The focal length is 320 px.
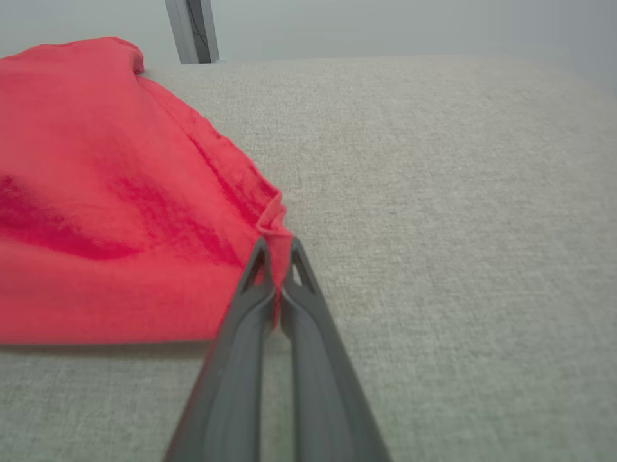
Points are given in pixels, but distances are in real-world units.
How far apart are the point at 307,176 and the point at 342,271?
6.4cm

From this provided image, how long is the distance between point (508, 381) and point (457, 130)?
163 millimetres

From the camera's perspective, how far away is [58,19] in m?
0.547

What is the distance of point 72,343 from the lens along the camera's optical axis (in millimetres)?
105

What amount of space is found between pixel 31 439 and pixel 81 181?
10.6 cm

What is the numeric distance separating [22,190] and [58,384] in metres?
0.084

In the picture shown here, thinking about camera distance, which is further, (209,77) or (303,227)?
(209,77)

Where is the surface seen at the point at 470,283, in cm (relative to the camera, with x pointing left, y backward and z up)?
(-6.7, -13.5, -2.2)

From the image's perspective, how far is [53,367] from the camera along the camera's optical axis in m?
0.102

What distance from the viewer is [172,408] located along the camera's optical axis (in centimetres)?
9.8

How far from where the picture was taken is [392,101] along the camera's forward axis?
0.801 feet

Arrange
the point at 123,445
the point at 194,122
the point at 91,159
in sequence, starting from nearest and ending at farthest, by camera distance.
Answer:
the point at 123,445 → the point at 91,159 → the point at 194,122

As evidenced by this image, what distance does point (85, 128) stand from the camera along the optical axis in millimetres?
157

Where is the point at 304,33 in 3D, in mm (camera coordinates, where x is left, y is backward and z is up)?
(8, -627, 380)

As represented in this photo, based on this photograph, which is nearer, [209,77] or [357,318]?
[357,318]

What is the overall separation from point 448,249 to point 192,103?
202 millimetres

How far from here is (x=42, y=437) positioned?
0.290ft

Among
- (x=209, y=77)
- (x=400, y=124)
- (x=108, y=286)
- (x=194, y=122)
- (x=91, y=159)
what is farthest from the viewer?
(x=209, y=77)

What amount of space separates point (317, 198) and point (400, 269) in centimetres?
5.5

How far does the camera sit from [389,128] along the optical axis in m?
0.216

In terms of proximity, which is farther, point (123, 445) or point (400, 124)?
point (400, 124)

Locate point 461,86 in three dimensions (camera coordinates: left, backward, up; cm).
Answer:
(-12.3, -27.1, 11.7)

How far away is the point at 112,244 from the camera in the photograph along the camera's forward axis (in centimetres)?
12.4
